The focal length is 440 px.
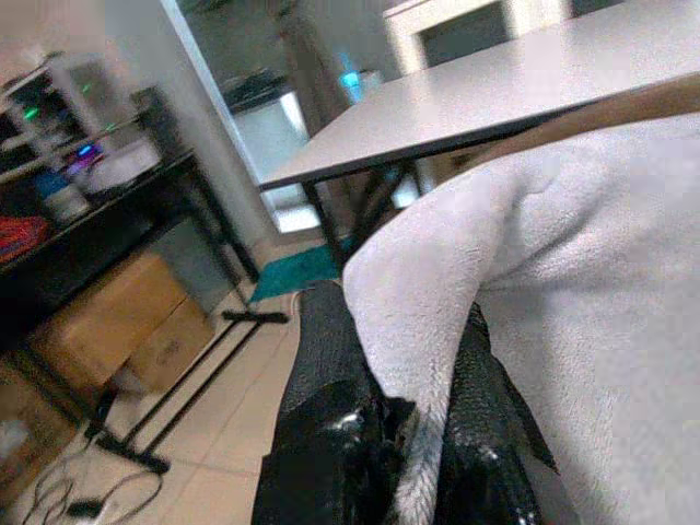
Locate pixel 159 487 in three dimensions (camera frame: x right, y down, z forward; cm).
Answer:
(-50.3, 60.4, 115.7)

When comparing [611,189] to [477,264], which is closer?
[477,264]

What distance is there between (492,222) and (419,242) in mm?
14

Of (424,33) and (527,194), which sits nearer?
(527,194)

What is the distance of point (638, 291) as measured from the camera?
91 millimetres

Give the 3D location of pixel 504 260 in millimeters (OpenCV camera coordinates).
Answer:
(30, 1, 86)

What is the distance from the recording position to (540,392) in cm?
9.5

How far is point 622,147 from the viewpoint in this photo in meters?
0.094

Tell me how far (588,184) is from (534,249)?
18 mm

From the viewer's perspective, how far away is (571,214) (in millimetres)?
87

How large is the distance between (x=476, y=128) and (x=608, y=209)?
561 mm

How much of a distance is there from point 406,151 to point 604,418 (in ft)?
2.031

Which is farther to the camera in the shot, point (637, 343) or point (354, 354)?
point (637, 343)

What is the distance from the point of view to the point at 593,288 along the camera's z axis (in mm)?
93

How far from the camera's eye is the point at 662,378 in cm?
8.7

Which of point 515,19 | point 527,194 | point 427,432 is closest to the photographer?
point 427,432

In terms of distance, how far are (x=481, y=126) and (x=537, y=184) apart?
0.571m

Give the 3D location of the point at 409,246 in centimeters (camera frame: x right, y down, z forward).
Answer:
(0.9, -0.2, 6.9)

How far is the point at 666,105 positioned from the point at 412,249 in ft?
1.658

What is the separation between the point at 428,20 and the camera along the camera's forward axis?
42.77 inches

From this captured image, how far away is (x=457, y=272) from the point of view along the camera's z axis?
0.218 ft

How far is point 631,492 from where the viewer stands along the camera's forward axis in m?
0.080

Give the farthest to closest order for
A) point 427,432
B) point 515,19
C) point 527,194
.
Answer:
point 515,19
point 527,194
point 427,432
